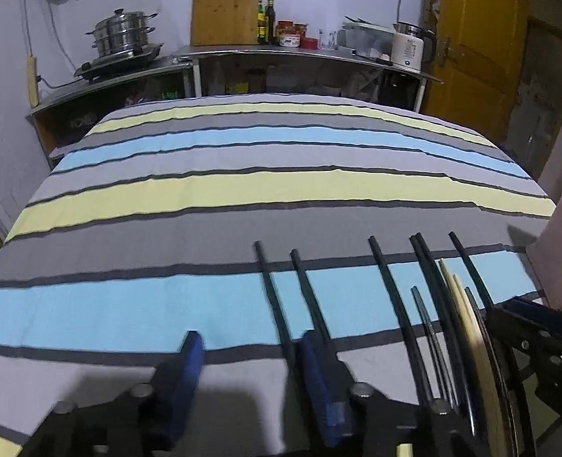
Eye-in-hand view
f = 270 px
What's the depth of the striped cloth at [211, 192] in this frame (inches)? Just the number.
7.9

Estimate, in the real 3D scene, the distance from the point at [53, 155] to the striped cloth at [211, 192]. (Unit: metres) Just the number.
1.222

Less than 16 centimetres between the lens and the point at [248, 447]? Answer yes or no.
yes

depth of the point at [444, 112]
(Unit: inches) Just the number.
48.9

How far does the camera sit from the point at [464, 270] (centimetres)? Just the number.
16.3

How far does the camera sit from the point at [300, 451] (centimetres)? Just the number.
8.3

